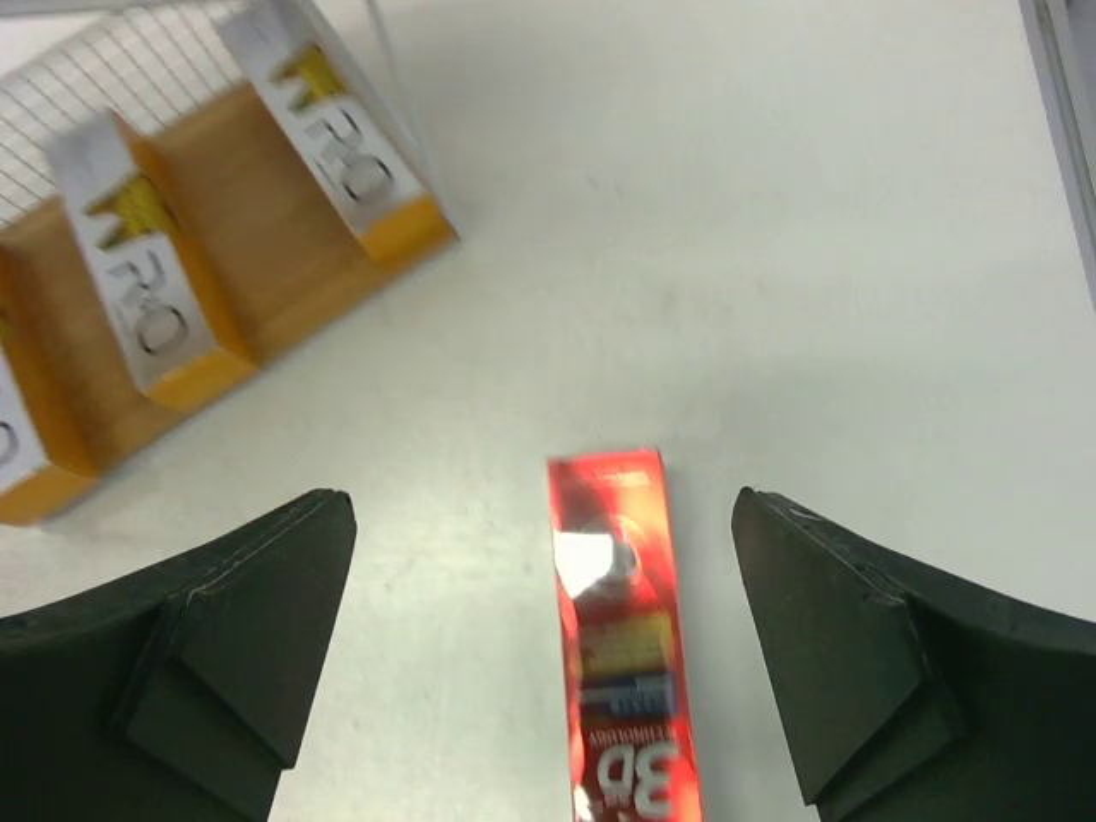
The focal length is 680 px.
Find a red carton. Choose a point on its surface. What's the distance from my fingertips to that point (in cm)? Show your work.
Where the fingertips would meet: pixel (531, 493), depth ≈ 14.9 cm
Red carton: pixel (634, 761), depth ≈ 28.8 cm
Forward = object depth − fingertip depth = 28.8 − 14.9 = 13.9 cm
Right of the fingertips ≈ 4.2 cm
Down from the fingertips ≈ 13.3 cm
Total distance = √(forward² + right² + down²) = √(13.9² + 4.2² + 13.3²) = 19.7 cm
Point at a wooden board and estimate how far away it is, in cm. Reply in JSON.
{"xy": [291, 266], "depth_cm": 39.9}
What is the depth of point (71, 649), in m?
0.06
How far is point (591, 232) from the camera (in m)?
0.40
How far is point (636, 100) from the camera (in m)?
0.43
